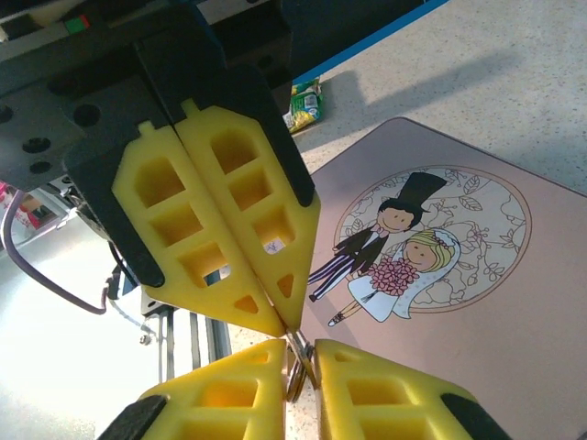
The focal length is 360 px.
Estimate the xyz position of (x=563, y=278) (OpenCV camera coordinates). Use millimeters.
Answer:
(131, 27, 173)

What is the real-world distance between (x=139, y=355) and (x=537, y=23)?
636 millimetres

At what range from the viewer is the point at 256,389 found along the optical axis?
6.7cm

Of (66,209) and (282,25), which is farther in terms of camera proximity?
(66,209)

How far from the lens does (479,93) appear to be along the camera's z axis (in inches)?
16.76

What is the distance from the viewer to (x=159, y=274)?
3.41 inches

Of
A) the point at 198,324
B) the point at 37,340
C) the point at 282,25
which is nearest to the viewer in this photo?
the point at 282,25

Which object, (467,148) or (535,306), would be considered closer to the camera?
(535,306)

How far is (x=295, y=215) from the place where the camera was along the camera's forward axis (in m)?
0.10

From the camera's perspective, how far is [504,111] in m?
0.39

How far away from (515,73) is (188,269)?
1.560 feet

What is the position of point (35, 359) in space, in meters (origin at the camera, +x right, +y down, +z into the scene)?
(-0.334, 0.175, 0.457)

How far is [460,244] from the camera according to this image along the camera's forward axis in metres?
0.21

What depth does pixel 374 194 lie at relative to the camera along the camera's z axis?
0.870 ft

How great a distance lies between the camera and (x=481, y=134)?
0.38 m

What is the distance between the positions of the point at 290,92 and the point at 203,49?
5.9cm

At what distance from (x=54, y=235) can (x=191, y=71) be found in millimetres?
753

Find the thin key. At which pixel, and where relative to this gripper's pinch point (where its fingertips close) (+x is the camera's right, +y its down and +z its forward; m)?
(295, 363), offset (-0.001, 0.001, -0.002)
